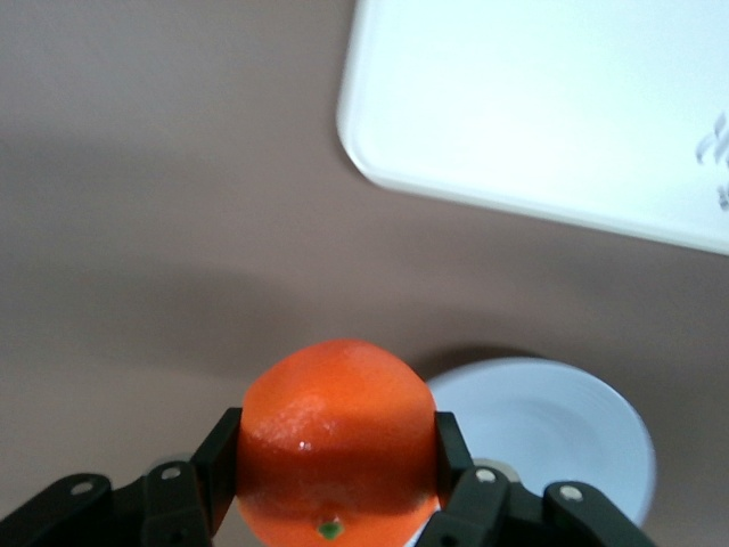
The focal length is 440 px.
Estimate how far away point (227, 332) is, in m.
0.299
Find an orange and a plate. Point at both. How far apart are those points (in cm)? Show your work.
Orange: at (337, 438), depth ≈ 12.8 cm
Plate: at (540, 416), depth ≈ 32.6 cm
Difference across the image ≈ 14.8 cm
Depth difference = 32.6 - 12.8 = 19.8 cm
Straight-line distance = √(difference across the image² + depth difference²) = √(14.8² + 19.8²) = 24.7 cm
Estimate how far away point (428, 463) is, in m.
0.136
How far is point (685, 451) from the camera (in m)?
0.355
